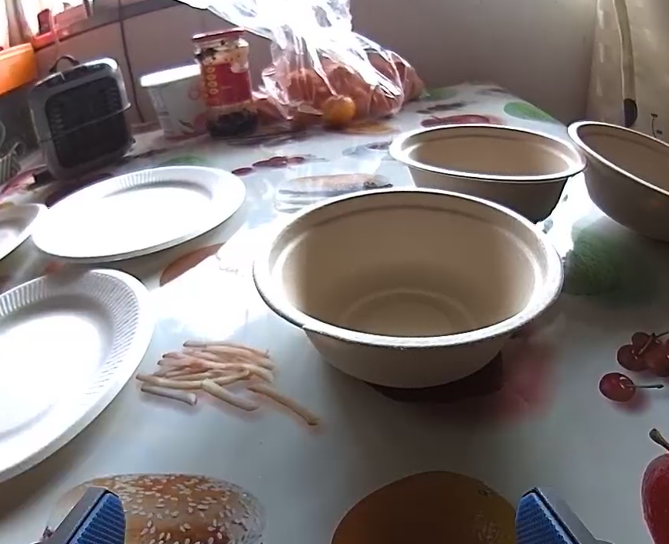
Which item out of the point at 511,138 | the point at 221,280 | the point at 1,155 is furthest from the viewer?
the point at 1,155

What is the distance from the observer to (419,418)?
0.18 meters

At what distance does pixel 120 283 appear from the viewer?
0.26 metres

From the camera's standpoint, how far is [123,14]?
724mm

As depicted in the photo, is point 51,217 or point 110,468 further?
point 51,217

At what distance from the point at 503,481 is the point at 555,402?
4.7 centimetres

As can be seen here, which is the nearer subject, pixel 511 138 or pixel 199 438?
pixel 199 438

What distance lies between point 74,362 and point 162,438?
85 mm

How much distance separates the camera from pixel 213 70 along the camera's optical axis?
1.690 feet

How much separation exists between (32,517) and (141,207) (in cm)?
29.6

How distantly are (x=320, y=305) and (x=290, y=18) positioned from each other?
19.21 inches

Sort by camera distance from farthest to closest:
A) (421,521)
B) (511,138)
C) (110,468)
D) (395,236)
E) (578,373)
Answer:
(511,138) → (395,236) → (578,373) → (110,468) → (421,521)

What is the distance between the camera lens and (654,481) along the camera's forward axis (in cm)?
13.8

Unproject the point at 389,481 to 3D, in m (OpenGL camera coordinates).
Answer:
(0.020, -0.073, -0.154)

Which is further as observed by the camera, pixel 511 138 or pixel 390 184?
pixel 390 184

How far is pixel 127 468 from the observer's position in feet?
0.54

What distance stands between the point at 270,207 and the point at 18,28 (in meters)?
0.82

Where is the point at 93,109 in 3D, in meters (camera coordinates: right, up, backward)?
(-0.280, 0.205, -0.493)

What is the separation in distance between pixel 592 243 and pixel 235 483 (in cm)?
26.1

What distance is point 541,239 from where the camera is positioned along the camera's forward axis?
19.9 centimetres

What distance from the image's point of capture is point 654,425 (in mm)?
160

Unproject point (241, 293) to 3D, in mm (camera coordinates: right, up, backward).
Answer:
(-52, -11, -263)

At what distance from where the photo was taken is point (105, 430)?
18.3 cm
